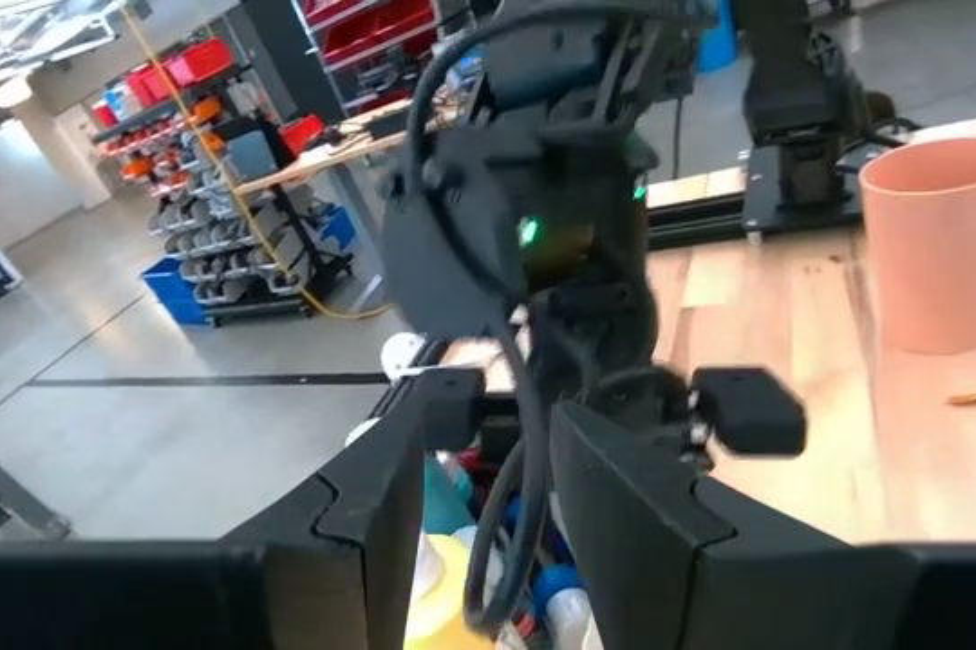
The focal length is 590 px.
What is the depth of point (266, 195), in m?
2.891
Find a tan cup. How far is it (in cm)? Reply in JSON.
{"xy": [924, 228], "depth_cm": 34.9}
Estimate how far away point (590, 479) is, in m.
0.084
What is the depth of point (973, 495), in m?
0.317
